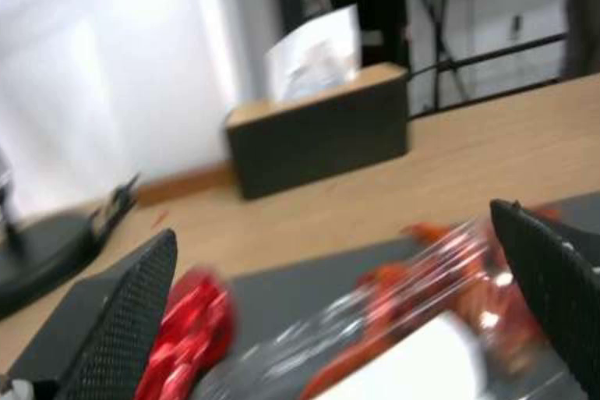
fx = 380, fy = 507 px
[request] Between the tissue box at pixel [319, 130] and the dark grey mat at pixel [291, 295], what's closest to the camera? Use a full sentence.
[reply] Between the tissue box at pixel [319, 130] and the dark grey mat at pixel [291, 295], the one closer to the camera is the dark grey mat.
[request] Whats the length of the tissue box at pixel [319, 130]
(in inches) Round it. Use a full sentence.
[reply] At its longest, the tissue box at pixel [319, 130] measures roughly 9 inches.
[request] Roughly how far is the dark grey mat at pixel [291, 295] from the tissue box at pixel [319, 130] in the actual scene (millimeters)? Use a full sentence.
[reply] The dark grey mat at pixel [291, 295] and the tissue box at pixel [319, 130] are 201 millimeters apart.
